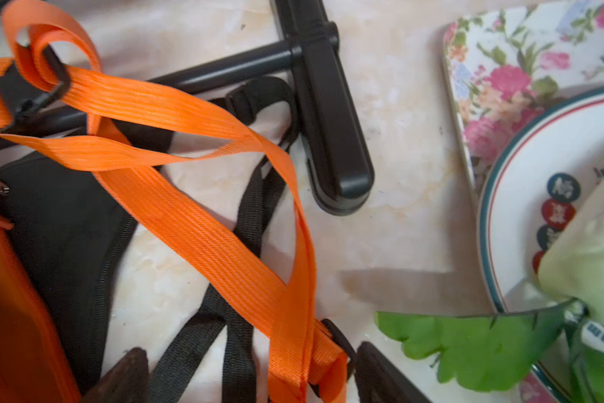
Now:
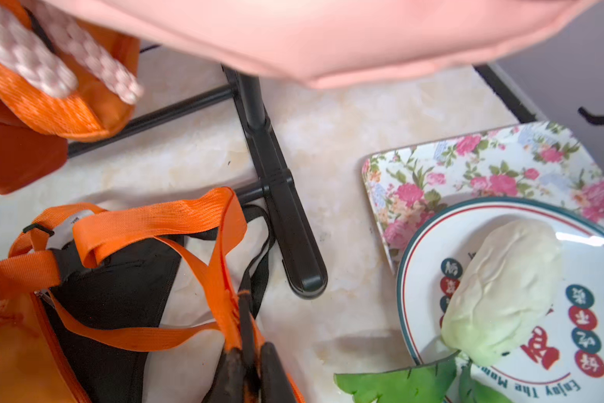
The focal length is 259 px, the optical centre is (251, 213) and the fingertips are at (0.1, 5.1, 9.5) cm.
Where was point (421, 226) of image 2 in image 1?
[529, 122]
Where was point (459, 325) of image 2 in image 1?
[588, 262]
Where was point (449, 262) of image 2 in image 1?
[561, 179]
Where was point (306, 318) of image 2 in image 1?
[332, 239]
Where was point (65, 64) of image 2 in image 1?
out of view
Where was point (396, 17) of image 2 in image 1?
out of view
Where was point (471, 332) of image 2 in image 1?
out of view
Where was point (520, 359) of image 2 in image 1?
out of view
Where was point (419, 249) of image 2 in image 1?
[521, 156]
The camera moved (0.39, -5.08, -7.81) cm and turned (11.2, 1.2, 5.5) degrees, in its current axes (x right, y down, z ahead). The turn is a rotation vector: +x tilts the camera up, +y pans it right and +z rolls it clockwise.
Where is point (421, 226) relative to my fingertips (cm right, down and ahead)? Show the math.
Same point in image 1: (529, 122)
Lens distortion: small
With the camera's turn undone = (529, 122) rotated by (-11.2, -1.2, -5.5) degrees = (496, 154)
Parallax in x = 496 - 421 = 75 px
Pixels from centre = 496 - 251 = 245 px
Depth = (focal length × move right - pixels from centre × move ahead) / parallax = (259 × 0.39 - 245 × (-7.81)) / 75 = (101.01 - (-1913.45)) / 75 = 2014.46 / 75 = 26.9 cm
Right of the camera = (x - centre x) × depth / focal length = (421 - 251) × 26.9 / 259 = 17.7 cm
Down from the camera = (y - centre y) × depth / focal length = (226 - 213) × 26.9 / 259 = 1.4 cm
From the fingertips = (right, down, depth) - fingertips = (17.7, 1.4, 26.9) - (0.1, 5.1, 9.5) = (17.6, -3.7, 17.4) cm
Would closing now pinch that exact spot? no
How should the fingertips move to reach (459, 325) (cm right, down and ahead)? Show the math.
Same point in image 1: (588, 262)
Lens distortion: small
With the camera's turn undone = (588, 262) rotated by (-11.2, -1.2, -5.5) degrees = (594, 281)
Parallax in x = 594 - 459 = 135 px
Pixels from centre = 594 - 251 = 343 px
Depth = (focal length × move right - pixels from centre × move ahead) / parallax = (259 × 0.39 - 343 × (-7.81)) / 135 = (101.01 - (-2678.83)) / 135 = 2779.84 / 135 = 20.6 cm
Right of the camera ≈ 16.6 cm
Down from the camera ≈ 8.3 cm
From the fingertips = (right, down, depth) - fingertips = (16.6, 8.3, 20.6) - (0.1, 5.1, 9.5) = (16.5, 3.2, 11.1) cm
Would closing now pinch that exact spot? no
